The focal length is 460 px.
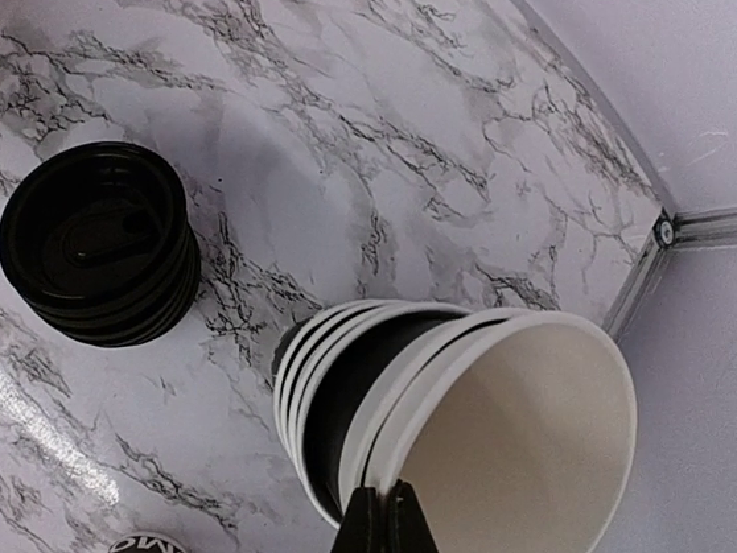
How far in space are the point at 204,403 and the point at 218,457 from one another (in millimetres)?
38

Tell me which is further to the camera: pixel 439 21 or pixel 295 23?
pixel 439 21

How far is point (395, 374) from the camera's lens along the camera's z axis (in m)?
0.11

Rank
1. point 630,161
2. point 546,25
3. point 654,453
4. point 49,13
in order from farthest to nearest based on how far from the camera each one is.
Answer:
1. point 630,161
2. point 546,25
3. point 654,453
4. point 49,13

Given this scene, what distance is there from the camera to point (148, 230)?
189mm

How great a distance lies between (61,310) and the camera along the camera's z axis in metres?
0.15

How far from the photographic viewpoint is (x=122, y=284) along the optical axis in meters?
0.17

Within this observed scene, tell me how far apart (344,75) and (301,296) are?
162 mm

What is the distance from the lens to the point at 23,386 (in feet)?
0.76

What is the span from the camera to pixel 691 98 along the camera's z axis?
34.2cm

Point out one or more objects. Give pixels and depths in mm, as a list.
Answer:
- top cup [519, 450]: 151 mm

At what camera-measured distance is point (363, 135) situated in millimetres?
314

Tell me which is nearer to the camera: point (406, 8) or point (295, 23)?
point (295, 23)

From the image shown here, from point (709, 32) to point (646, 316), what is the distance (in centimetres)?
29.6

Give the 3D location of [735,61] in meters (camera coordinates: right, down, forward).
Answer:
(0.323, -0.191, 0.279)

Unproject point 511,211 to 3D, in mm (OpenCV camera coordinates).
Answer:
(116, -52, 354)

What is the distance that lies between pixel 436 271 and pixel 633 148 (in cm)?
28.2

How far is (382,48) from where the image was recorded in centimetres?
32.2
